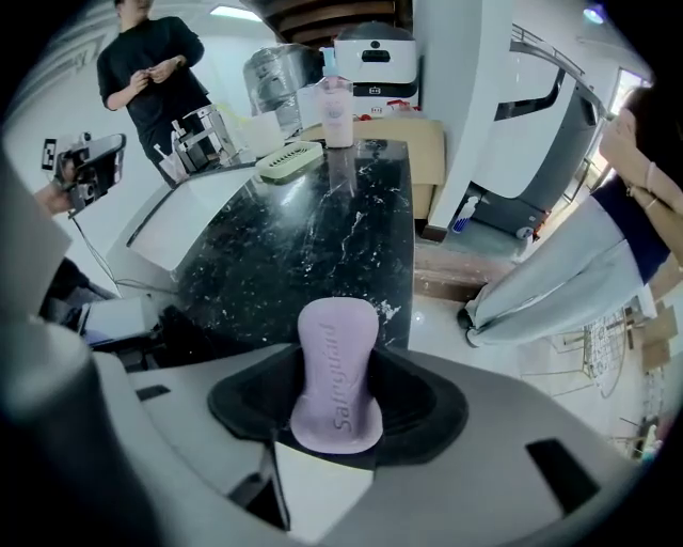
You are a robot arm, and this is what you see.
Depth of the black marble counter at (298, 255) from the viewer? 15.7 cm
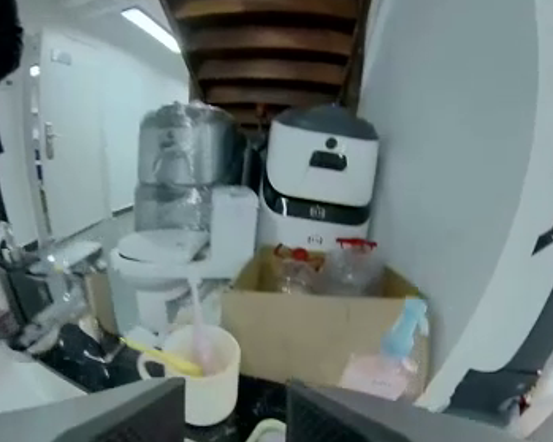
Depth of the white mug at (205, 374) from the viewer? 20.8 cm
